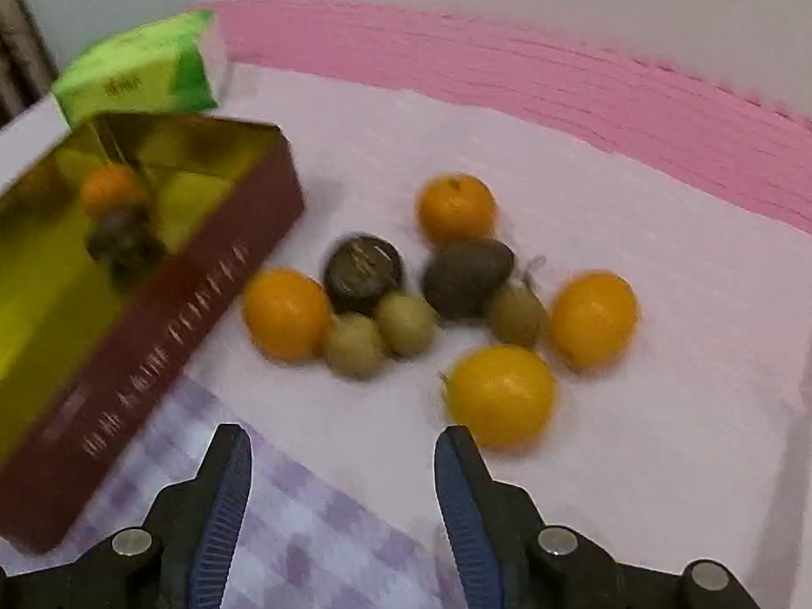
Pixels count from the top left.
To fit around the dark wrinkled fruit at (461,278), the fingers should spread 3.0 cm.
